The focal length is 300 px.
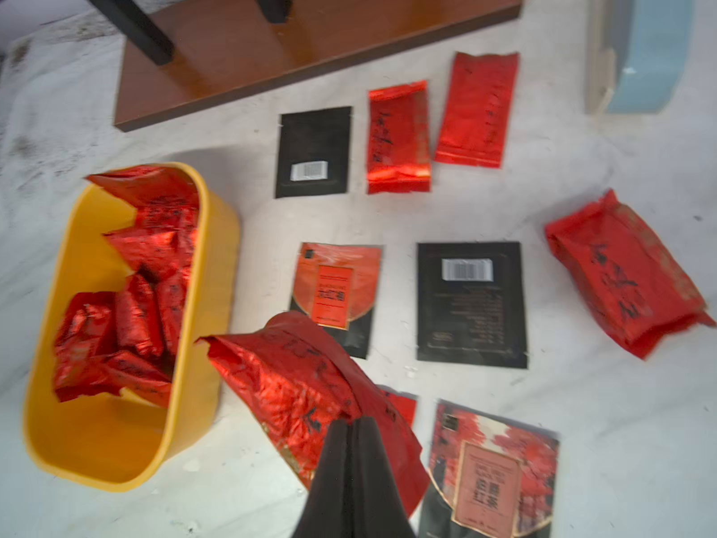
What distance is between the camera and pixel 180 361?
8.65 inches

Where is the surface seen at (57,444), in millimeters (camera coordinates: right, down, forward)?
(-257, 140, 251)

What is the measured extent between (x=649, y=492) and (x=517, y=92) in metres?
0.283

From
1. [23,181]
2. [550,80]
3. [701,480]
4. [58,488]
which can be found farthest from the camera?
[23,181]

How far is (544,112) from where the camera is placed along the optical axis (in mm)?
253

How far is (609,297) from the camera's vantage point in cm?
19.8

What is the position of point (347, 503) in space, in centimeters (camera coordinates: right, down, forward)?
(-0.3, 5.0, 7.0)

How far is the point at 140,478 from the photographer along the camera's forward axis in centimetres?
21.1

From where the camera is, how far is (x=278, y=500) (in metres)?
0.250

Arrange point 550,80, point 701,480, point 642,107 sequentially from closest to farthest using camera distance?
point 701,480 → point 642,107 → point 550,80

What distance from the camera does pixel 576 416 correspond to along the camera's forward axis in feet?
0.694

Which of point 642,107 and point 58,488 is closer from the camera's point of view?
point 642,107

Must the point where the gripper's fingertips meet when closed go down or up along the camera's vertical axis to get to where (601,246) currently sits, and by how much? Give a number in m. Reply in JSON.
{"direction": "up", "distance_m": 0.063}

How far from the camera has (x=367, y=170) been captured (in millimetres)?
259

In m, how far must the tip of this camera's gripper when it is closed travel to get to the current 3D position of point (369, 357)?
0.159

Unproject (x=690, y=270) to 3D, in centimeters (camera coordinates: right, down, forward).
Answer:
(22.5, 0.1, 21.1)

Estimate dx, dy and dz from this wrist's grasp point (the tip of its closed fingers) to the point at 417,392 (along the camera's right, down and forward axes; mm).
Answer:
(48, 41, 143)

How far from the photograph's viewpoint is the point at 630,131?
234 millimetres

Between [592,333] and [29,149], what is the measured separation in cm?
72.6

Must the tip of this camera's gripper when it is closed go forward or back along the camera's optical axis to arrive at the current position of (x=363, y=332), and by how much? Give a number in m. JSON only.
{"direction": "forward", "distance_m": 0.158}

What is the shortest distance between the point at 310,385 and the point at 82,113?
55.3 centimetres

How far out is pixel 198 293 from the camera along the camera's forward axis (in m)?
0.234

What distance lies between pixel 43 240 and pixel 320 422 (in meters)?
0.509

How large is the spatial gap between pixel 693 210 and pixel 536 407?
0.168 meters

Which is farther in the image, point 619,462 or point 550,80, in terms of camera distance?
point 550,80

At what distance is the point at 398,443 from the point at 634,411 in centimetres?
19.5

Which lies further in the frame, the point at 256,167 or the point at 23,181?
the point at 23,181
